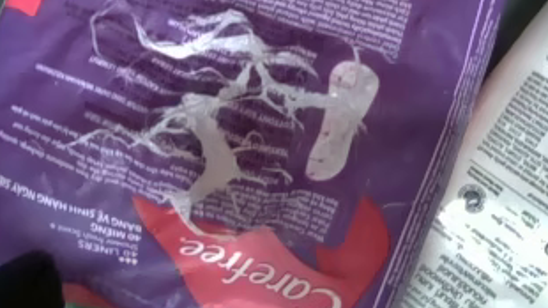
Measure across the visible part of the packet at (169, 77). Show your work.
True size ≈ 12.1 cm
Endpoints: (0, 15), (445, 179)
Apparent size = sqrt((445 - 0)^2 + (179 - 15)^2) = 474 px
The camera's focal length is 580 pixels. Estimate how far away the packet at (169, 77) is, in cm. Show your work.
Depth = focal length * true size / apparent size = 580 * 12.1 / 474 = 14.8 cm
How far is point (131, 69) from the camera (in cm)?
14.1
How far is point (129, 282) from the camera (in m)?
0.141
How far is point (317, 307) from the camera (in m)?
0.135
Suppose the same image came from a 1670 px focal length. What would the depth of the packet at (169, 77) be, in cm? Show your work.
Depth = focal length * true size / apparent size = 1670 * 12.1 / 474 = 42.6 cm
